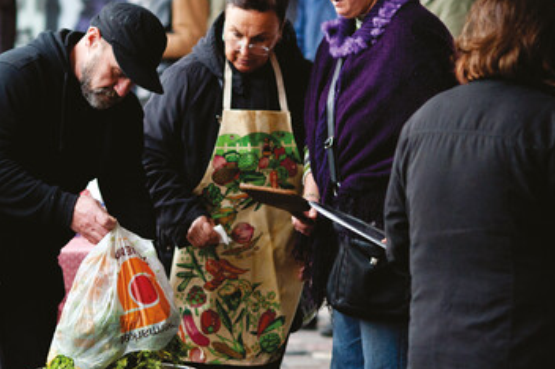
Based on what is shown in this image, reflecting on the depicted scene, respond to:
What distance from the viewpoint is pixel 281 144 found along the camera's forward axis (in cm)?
451

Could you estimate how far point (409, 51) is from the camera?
13.1 feet

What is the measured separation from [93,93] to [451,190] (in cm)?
127

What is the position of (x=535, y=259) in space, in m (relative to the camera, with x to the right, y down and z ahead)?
(0.59, 0.17, 2.99)

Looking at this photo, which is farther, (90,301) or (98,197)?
(98,197)

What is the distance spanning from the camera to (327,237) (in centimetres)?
435

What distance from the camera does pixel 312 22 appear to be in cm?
766

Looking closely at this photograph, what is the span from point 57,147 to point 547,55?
5.24 feet

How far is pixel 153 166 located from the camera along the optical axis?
4.45m

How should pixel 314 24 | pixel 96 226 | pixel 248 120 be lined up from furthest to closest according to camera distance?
1. pixel 314 24
2. pixel 248 120
3. pixel 96 226

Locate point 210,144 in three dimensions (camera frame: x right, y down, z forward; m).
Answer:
(-0.23, -0.14, 4.46)

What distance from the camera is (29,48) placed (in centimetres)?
391

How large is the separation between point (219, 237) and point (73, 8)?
923 centimetres

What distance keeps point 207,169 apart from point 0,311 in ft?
2.78

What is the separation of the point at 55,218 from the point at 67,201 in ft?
0.19

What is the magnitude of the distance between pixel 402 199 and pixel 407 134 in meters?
0.19

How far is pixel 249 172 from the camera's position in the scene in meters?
4.46

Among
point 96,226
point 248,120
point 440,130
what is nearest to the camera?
point 440,130

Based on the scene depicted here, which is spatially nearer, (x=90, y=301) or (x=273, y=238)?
(x=90, y=301)

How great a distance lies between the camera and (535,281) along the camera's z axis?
2.98m

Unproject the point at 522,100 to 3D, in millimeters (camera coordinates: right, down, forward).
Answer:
(561, -194, 2986)

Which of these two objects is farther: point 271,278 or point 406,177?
point 271,278

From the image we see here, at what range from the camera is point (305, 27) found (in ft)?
25.6
